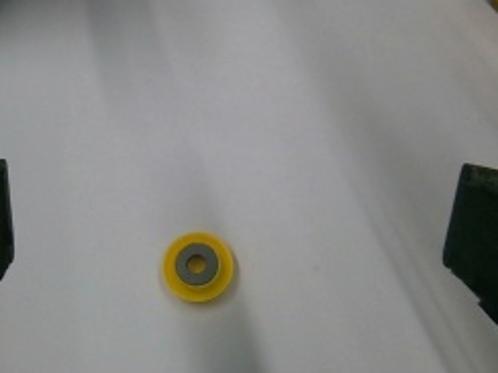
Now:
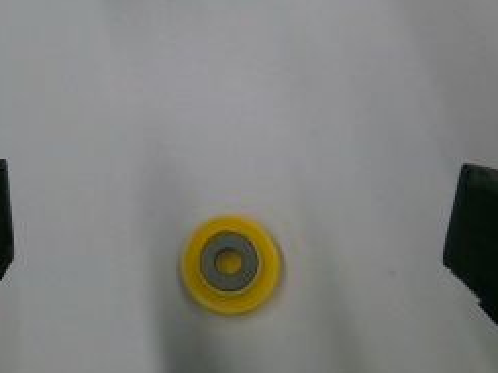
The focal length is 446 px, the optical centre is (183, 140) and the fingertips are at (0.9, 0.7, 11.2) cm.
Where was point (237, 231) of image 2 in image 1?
[203, 243]
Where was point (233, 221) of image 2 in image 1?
[201, 236]
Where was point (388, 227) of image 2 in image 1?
[314, 236]
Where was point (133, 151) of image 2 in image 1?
[122, 188]
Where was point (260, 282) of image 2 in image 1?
[220, 278]
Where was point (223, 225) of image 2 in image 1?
[193, 238]
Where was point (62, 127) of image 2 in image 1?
[64, 171]
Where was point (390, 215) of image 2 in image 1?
[315, 227]
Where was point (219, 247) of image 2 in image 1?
[190, 254]
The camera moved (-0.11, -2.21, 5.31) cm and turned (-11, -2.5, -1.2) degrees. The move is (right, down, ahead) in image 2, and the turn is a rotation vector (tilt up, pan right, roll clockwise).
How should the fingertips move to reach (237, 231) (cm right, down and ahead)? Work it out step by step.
Match in image 1: (203, 243)
Lens distortion: small
With the camera's turn undone = (203, 243) rotated by (11, 2.5, 1.2) degrees = (221, 156)
Disparity in y = 156 - 231 = -75 px
Pixels from centre = 156 - 140 = 16 px
Depth = (focal length * move down - pixels from centre * move ahead) / disparity = (446 * (-2.21) - 16 * 5.31) / (-75) = (-985.66 - 84.96) / (-75) = -1070.62 / (-75) = 14.3 cm
Right of the camera = (x - centre x) * depth / focal length = (237 - 183) * 14.3 / 446 = 1.7 cm
Down from the camera = (y - centre y) * depth / focal length = (231 - 140) * 14.3 / 446 = 2.9 cm
Offset = (right, down, depth) - fingertips = (1.7, 2.9, 14.3) - (0.9, 0.7, 11.2) = (0.8, 2.2, 3.1) cm
Would the fingertips close on that exact spot? no
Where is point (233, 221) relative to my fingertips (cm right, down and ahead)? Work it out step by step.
Match in image 1: (201, 236)
Lens distortion: small
With the camera's turn undone = (201, 236) rotated by (11, 2.5, 1.2) degrees = (219, 150)
Disparity in y = 150 - 221 = -71 px
Pixels from centre = 150 - 140 = 10 px
Depth = (focal length * move down - pixels from centre * move ahead) / disparity = (446 * (-2.21) - 10 * 5.31) / (-71) = (-985.66 - 53.1) / (-71) = -1038.76 / (-71) = 14.6 cm
Right of the camera = (x - centre x) * depth / focal length = (233 - 183) * 14.6 / 446 = 1.6 cm
Down from the camera = (y - centre y) * depth / focal length = (221 - 140) * 14.6 / 446 = 2.7 cm
Offset = (right, down, depth) - fingertips = (1.6, 2.7, 14.6) - (0.9, 0.7, 11.2) = (0.7, 2.0, 3.4) cm
Would the fingertips close on that exact spot? no
